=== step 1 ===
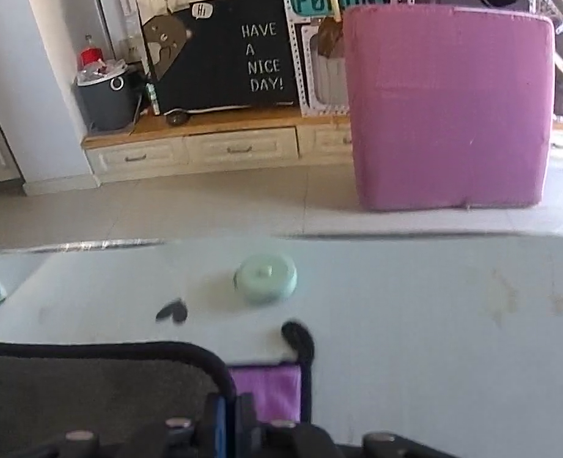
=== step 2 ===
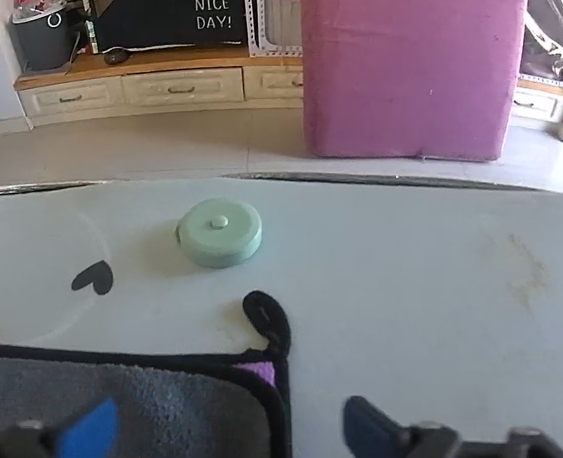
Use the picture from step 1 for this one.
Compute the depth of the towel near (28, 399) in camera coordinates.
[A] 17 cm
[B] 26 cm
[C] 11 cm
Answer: [A]
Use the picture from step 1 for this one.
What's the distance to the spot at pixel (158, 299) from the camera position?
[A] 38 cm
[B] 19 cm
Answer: [A]
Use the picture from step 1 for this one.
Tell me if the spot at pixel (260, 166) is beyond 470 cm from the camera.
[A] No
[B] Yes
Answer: [A]
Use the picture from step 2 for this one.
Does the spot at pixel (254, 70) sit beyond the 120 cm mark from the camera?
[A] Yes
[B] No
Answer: [A]
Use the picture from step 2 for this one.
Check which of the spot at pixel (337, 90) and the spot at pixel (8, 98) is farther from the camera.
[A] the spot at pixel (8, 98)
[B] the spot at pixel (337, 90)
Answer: [A]
